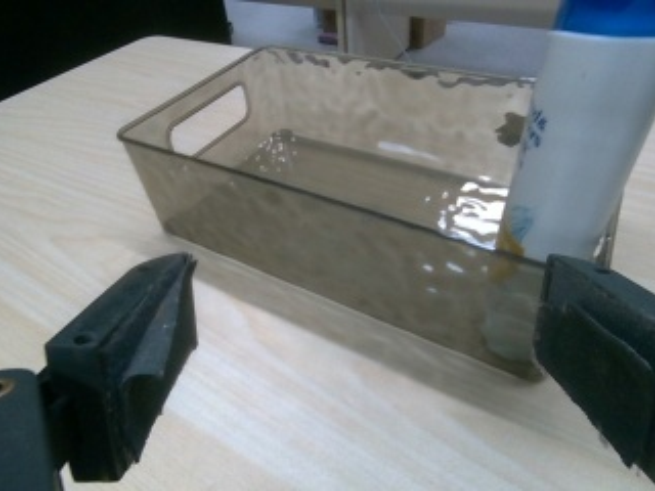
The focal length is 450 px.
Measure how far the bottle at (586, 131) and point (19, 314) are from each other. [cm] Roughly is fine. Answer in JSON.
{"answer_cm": 31}
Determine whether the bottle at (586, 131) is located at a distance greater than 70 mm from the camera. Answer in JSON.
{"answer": true}
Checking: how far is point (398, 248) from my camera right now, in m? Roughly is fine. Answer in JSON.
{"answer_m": 0.20}
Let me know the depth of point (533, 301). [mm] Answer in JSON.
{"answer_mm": 175}
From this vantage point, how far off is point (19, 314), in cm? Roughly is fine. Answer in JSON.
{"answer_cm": 27}
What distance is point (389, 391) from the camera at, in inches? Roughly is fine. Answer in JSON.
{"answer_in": 8}
